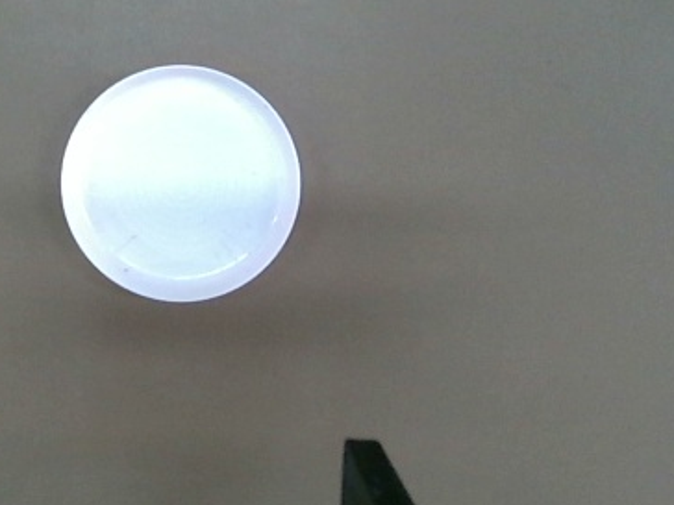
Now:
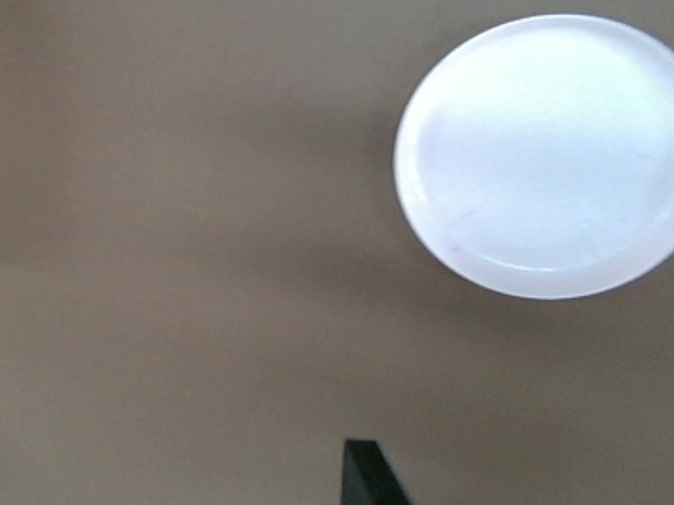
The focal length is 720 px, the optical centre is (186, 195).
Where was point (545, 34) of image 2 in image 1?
[165, 82]
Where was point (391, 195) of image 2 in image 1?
[65, 229]
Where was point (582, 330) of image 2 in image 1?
[234, 322]
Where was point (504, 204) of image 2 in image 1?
[157, 225]
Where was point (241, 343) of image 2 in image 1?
out of view
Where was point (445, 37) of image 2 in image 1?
[90, 90]
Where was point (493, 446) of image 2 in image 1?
[184, 439]
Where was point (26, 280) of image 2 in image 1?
out of view
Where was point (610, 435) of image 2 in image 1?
[270, 406]
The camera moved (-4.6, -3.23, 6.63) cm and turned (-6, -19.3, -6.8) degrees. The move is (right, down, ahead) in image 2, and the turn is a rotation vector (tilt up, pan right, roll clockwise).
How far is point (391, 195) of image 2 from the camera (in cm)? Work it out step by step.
In image 1: (65, 229)
Lens distortion: small
Without the rotation = (65, 229) rotated by (6, 19.3, 6.8) degrees = (311, 153)
Disparity in x = 311 - 391 = -80 px
Pixels from centre = 311 - 186 = 125 px
Depth = (focal length * move right - pixels from centre * move ahead) / disparity = (720 * (-4.6) - 125 * 6.63) / (-80) = (-3312 - 828.75) / (-80) = -4140.75 / (-80) = 51.8 cm
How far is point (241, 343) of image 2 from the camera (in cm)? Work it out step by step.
In image 1: out of view, so can't triangulate
Estimated depth ~ 58.1 cm
